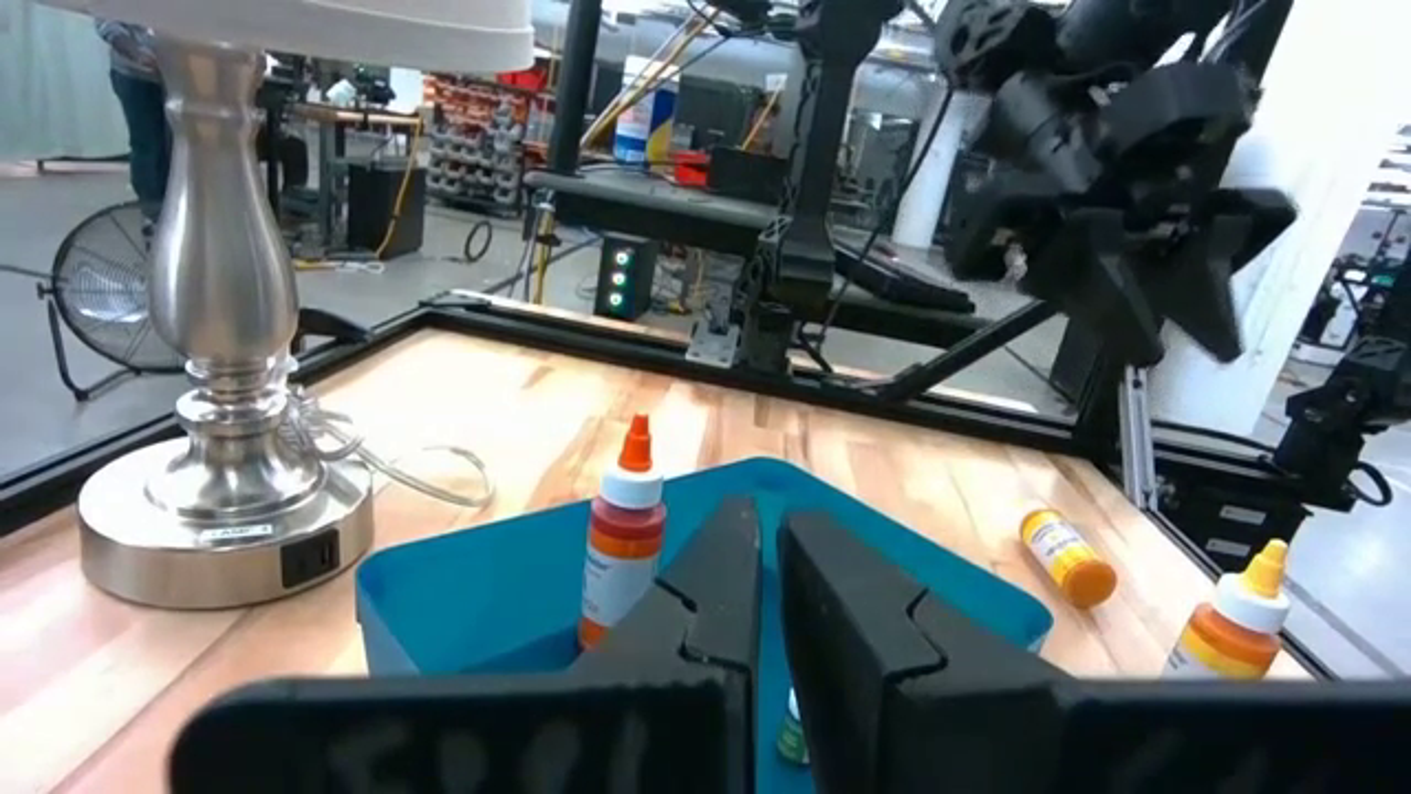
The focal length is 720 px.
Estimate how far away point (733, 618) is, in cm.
6.7
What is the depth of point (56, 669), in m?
0.33
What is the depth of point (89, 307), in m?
2.10
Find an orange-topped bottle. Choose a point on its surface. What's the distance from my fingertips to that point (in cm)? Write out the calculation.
Where the fingertips would meet: pixel (777, 529), depth ≈ 11.0 cm
Orange-topped bottle: pixel (625, 537), depth ≈ 32.7 cm
Ahead = object depth − fingertip depth = 32.7 − 11.0 = 21.7 cm
Right of the fingertips ≈ -5.0 cm
Down from the fingertips ≈ 4.2 cm
Straight-line distance = √(ahead² + right² + down²) = √(21.7² + (-5.0)² + 4.2²) = 22.7 cm
